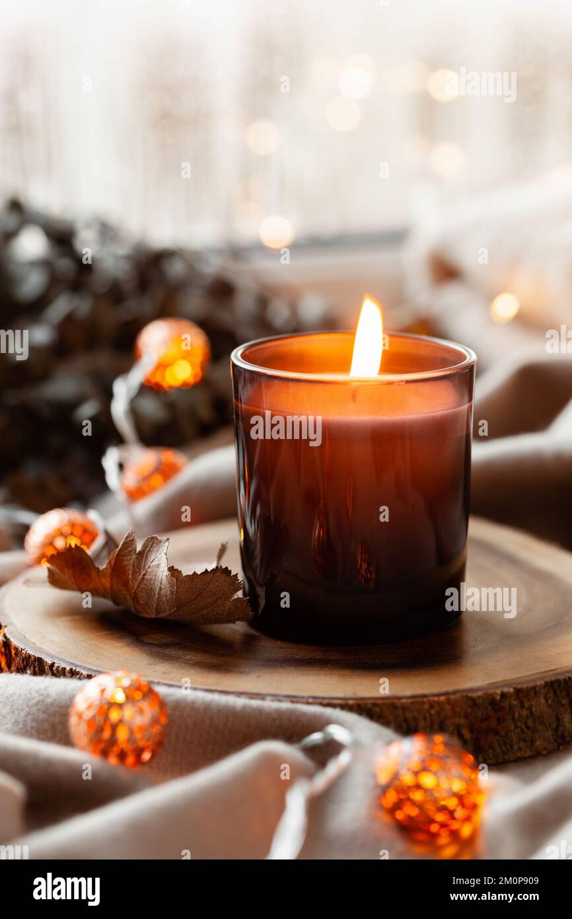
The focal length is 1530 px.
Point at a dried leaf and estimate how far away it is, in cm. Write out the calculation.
Location: (152, 582)
Endpoints: (49, 560), (248, 605)
Size in the image = sqrt((248 - 49)^2 + (605 - 560)^2) = 204 px
Physical size: about 6.6 cm
Distance = focal length * physical size / size in the image = 1530 * 6.6 / 204 = 49.5 cm
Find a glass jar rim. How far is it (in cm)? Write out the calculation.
Location: (346, 377)
Endpoints: (230, 360), (475, 362)
Size in the image = sqrt((475 - 230)^2 + (362 - 360)^2) = 245 px
Physical size: about 7.6 cm
Distance = focal length * physical size / size in the image = 1530 * 7.6 / 245 = 47.5 cm
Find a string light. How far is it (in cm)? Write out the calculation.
Location: (174, 353)
Endpoints: (148, 322), (197, 382)
Size in the image = sqrt((197 - 148)^2 + (382 - 322)^2) = 77 px
Physical size: about 3.3 cm
Distance = focal length * physical size / size in the image = 1530 * 3.3 / 77 = 65.6 cm
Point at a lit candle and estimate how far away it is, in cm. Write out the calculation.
Location: (353, 482)
Endpoints: (350, 641), (366, 299)
Size in the image = sqrt((366 - 350)^2 + (641 - 299)^2) = 342 px
Physical size: about 10.9 cm
Distance = focal length * physical size / size in the image = 1530 * 10.9 / 342 = 48.8 cm
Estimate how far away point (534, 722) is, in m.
0.473
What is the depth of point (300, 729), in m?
0.454
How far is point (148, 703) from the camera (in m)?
0.448
